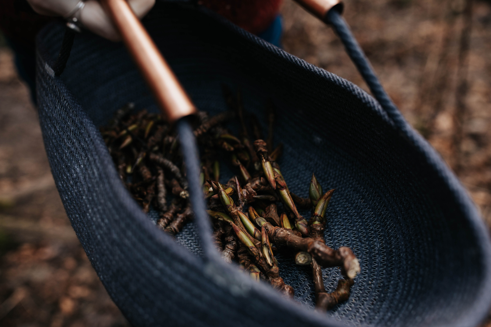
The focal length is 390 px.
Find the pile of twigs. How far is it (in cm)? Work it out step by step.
Pixel: (250, 190)
Endpoints: (115, 117), (354, 276)
Apparent size = √((354 - 115)² + (276 - 117)²) = 287 px
Physical size ≈ 21.0 cm
Depth = focal length · physical size / apparent size = 390 · 21.0 / 287 = 28.5 cm
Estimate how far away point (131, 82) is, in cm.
37.6
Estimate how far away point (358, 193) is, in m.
0.277
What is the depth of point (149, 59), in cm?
19.5
